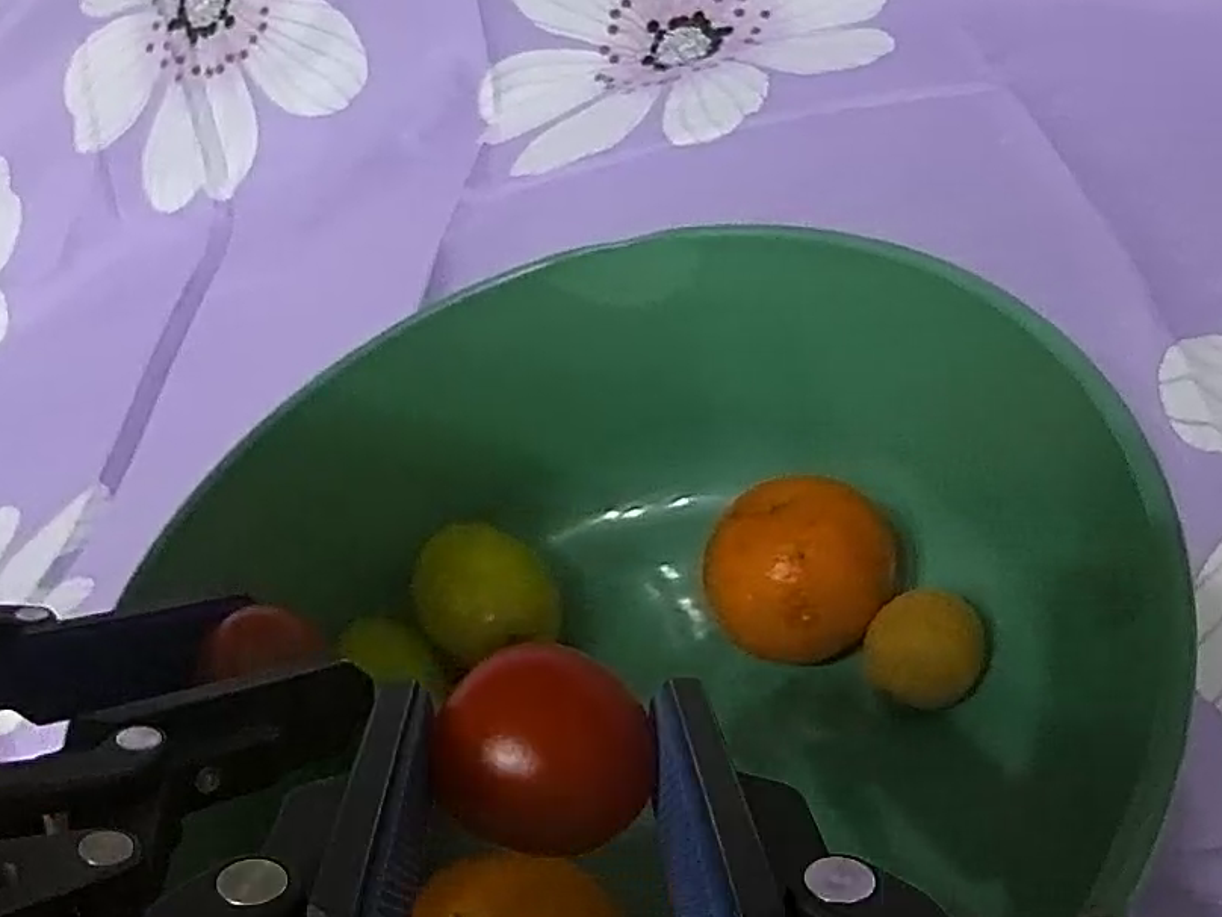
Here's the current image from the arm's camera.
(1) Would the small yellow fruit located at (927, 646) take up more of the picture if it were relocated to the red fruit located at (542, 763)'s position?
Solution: Yes.
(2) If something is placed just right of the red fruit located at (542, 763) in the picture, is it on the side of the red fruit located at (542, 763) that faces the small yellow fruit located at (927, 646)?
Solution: Yes.
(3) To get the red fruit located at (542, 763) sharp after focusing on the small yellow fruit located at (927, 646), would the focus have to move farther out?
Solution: No.
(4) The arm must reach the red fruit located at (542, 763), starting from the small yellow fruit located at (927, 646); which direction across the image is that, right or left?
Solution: Left.
